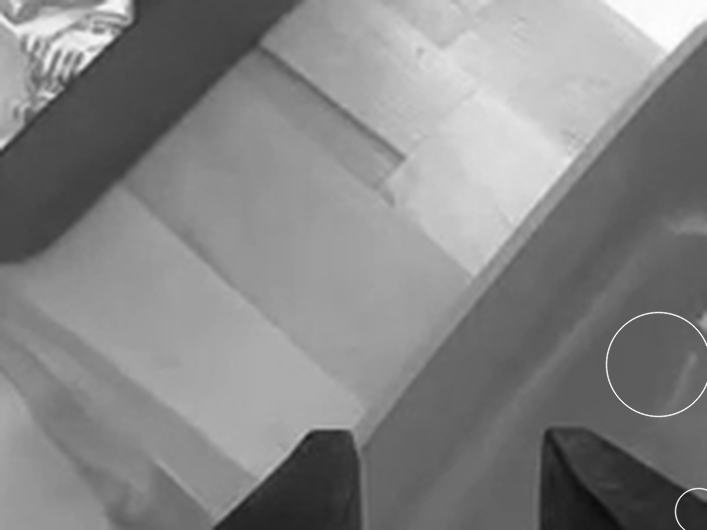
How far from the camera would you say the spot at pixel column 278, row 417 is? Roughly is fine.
27 centimeters
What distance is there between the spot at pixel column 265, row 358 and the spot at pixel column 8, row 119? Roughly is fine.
9 centimeters
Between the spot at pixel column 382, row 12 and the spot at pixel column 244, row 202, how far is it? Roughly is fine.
7 centimeters
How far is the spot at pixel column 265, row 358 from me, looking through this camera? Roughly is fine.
28 centimeters
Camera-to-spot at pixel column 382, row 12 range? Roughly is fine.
31 centimeters
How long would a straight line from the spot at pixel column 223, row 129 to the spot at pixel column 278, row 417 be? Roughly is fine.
8 centimeters
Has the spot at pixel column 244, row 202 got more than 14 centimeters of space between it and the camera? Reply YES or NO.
YES
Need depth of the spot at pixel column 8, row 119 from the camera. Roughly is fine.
28 centimeters
